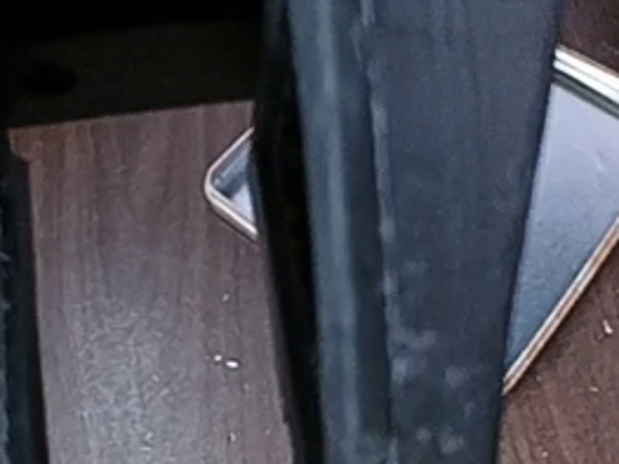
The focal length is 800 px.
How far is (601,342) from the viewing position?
31.8cm

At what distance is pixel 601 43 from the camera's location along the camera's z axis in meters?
0.39

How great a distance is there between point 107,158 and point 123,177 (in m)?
0.02

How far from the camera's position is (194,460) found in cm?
32.1

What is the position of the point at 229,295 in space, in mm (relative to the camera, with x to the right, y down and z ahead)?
(-36, 28, 355)

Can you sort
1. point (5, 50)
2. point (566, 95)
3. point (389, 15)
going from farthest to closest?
1. point (566, 95)
2. point (5, 50)
3. point (389, 15)

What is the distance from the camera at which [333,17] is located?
0.04 meters

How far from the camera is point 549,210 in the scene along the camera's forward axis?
34.8cm

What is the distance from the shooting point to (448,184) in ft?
0.15

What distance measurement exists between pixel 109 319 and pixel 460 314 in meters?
0.33

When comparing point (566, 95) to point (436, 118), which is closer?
point (436, 118)

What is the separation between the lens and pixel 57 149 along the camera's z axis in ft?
1.36

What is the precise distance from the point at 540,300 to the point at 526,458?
67mm

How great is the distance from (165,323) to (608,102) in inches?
9.28

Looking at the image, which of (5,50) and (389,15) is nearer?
(389,15)

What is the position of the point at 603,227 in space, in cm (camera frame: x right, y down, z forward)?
(13.1, -0.2, 33.9)

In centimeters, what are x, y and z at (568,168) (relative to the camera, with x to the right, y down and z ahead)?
(12.0, -2.9, 35.7)

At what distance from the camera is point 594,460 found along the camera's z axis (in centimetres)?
29.5

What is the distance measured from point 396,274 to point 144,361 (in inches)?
12.46

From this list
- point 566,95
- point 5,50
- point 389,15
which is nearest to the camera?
point 389,15

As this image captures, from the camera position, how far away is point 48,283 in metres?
0.38

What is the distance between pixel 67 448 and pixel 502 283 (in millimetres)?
322
